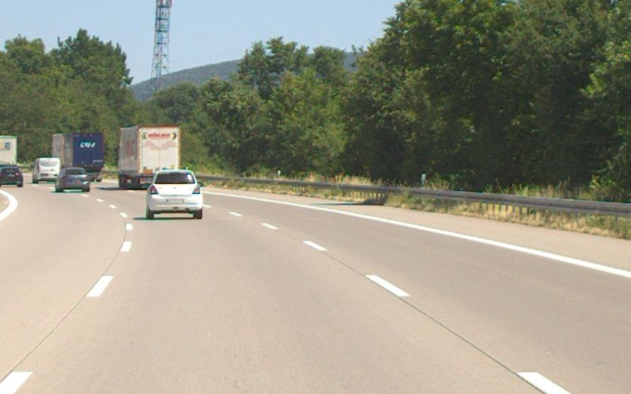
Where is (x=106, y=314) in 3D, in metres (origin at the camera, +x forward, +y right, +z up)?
(27.29, -2.18, -1.22)

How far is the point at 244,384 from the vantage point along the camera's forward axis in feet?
60.5

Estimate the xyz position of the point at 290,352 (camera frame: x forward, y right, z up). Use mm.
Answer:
(21767, -212, -1281)

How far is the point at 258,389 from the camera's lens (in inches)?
709

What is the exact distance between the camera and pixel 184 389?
59.4ft

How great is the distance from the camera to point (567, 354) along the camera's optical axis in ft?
69.9

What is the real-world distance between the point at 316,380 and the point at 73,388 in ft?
5.98

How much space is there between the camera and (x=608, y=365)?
66.5 ft

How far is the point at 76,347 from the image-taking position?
22.2 m

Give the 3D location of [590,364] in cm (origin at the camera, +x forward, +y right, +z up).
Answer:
(2027, 212, -129)

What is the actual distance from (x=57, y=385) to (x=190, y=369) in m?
1.80

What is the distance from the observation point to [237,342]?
22.9 metres

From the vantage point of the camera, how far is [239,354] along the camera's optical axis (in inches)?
835

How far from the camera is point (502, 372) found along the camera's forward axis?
19699 mm
